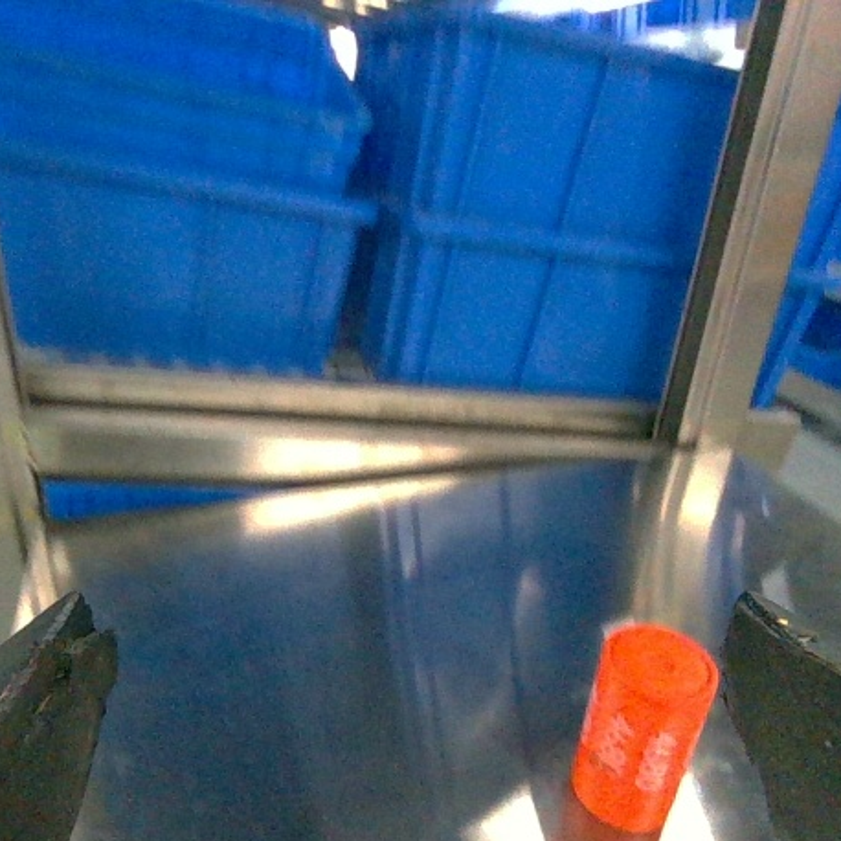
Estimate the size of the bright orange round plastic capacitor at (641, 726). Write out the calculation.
Actual size ≈ 9.2 cm
Endpoints: (609, 823), (673, 631)
Apparent size = √((673 - 609)² + (823 - 631)²) = 202 px
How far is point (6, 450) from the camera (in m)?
0.528
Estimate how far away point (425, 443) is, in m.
0.631
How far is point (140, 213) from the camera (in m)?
0.609
